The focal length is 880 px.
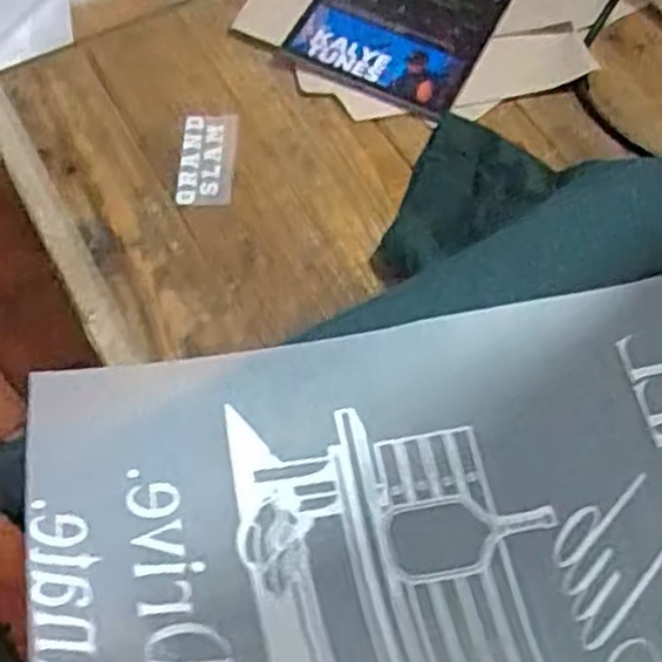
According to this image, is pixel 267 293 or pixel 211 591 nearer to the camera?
pixel 211 591

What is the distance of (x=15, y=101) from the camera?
0.79 m

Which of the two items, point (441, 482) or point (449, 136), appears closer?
point (441, 482)

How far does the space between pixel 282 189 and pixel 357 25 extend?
185 mm

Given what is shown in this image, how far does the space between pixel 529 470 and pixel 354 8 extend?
0.49 m

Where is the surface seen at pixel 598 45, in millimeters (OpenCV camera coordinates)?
(249, -266, 793)

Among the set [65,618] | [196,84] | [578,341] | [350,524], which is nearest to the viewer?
[65,618]

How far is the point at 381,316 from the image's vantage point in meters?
0.53

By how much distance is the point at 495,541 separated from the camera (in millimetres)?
471

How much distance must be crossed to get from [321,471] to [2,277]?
60.6cm

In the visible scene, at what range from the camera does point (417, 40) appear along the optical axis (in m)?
0.78

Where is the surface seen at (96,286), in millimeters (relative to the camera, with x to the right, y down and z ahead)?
(-180, -35, 687)

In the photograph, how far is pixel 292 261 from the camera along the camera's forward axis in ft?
2.29

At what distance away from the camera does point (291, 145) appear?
74.8 centimetres

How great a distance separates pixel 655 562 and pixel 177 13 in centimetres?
62.7

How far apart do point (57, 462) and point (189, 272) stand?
0.26m

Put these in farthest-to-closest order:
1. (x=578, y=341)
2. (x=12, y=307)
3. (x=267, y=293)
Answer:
1. (x=12, y=307)
2. (x=267, y=293)
3. (x=578, y=341)

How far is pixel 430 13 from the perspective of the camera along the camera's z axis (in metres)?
0.80

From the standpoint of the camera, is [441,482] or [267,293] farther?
[267,293]

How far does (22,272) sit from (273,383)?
552 mm

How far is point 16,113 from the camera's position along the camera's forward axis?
78.7 centimetres

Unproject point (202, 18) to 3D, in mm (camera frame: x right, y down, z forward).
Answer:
(-120, -291, 803)

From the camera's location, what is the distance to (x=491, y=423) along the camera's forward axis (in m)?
0.50
